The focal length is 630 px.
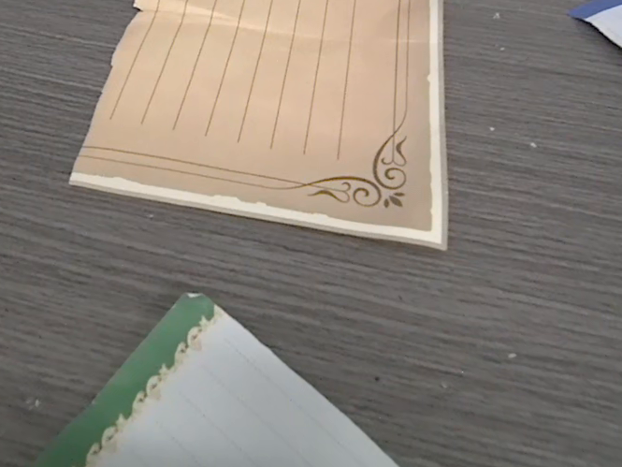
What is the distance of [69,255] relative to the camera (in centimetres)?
18.6

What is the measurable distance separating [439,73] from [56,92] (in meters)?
0.149

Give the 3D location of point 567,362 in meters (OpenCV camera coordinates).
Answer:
(0.069, 0.033, 0.190)

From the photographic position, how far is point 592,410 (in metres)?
0.183

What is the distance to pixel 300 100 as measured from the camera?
235mm

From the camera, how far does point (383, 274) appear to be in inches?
7.81

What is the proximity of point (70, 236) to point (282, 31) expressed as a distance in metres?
0.123

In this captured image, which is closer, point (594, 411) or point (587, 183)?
point (594, 411)

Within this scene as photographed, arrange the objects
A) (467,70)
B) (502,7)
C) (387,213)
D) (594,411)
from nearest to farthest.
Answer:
(594,411), (387,213), (467,70), (502,7)

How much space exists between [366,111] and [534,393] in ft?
0.346

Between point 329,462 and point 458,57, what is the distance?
0.168m

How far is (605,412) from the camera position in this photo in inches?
7.22

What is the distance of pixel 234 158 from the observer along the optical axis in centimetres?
21.4

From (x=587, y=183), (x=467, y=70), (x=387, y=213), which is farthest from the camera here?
(x=467, y=70)

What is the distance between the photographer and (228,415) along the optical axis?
16.3 centimetres

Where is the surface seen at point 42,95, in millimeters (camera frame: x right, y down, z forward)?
(-102, -49, 223)

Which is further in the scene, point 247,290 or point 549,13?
point 549,13

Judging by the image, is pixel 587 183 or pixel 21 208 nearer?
pixel 21 208

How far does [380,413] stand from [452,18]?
17.4 cm

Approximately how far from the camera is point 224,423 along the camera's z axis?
0.161m

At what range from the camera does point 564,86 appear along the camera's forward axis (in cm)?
26.0

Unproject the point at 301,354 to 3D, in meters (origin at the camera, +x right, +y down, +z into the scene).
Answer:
(-0.004, 0.031, 0.179)

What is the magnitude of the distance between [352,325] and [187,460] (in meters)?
0.059
